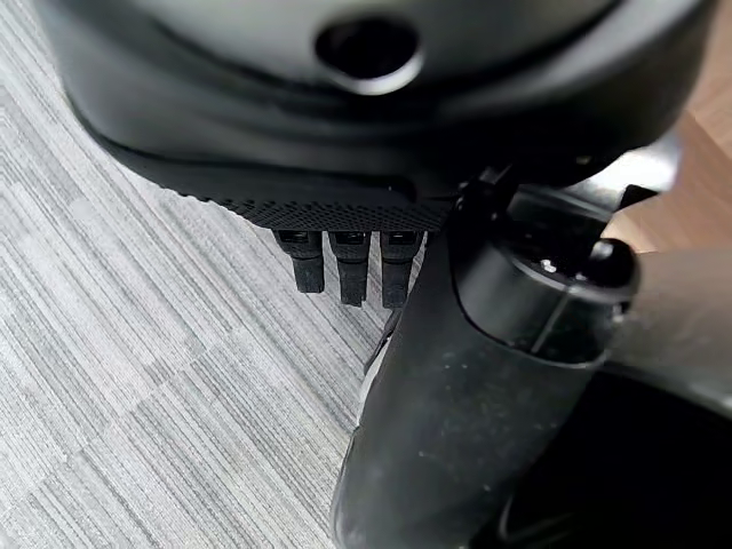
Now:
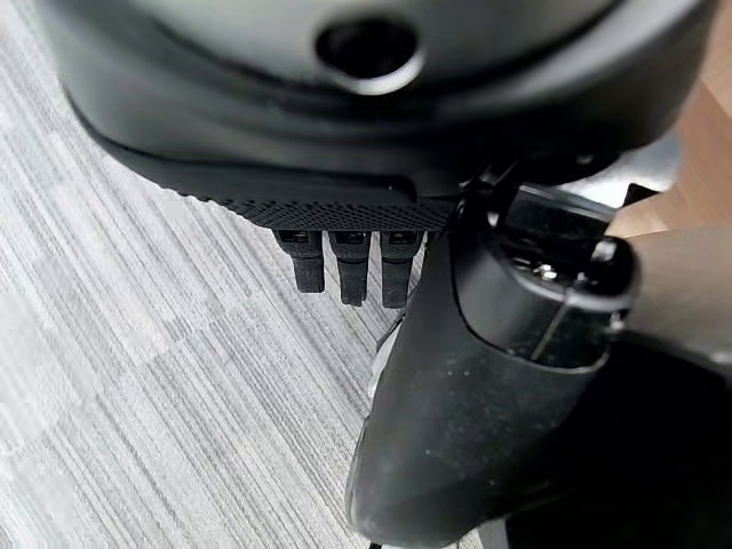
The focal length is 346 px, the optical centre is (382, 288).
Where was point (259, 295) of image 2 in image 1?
[239, 329]
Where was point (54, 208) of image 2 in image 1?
[22, 261]
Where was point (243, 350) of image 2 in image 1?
[228, 387]
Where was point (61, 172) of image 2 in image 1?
[27, 223]
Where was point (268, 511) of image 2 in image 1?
out of view
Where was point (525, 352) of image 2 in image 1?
on the gripper
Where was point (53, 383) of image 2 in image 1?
[36, 441]
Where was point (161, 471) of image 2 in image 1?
[155, 521]
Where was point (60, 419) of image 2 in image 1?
[46, 477]
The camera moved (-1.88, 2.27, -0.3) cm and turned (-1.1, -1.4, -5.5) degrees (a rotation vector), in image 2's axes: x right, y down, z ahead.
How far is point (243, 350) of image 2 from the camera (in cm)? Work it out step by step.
In image 1: (228, 387)
Lens distortion: small
Corrected for the turn = (228, 387) rotated by (1.1, 1.4, 5.5) degrees = (230, 364)
Shift in y = 364 - 350 = 14 px
Pixels from centre = 364 - 288 = 76 px
Depth = (focal length * move down - pixels from centre * move ahead) / shift = (346 * 2.27 - 76 * (-0.3)) / 14 = (785.42 - (-22.8)) / 14 = 808.22 / 14 = 57.7 cm
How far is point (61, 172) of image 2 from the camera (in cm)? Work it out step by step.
In image 1: (27, 223)
Lens distortion: small
Corrected for the turn = (27, 223) rotated by (1.1, 1.4, 5.5) degrees = (50, 185)
Shift in y = 185 - 172 = 13 px
Pixels from centre = 185 - 288 = -103 px
Depth = (focal length * move down - pixels from centre * move ahead) / shift = (346 * 2.27 - (-103) * (-0.3)) / 13 = (785.42 - 30.9) / 13 = 754.52 / 13 = 58.0 cm
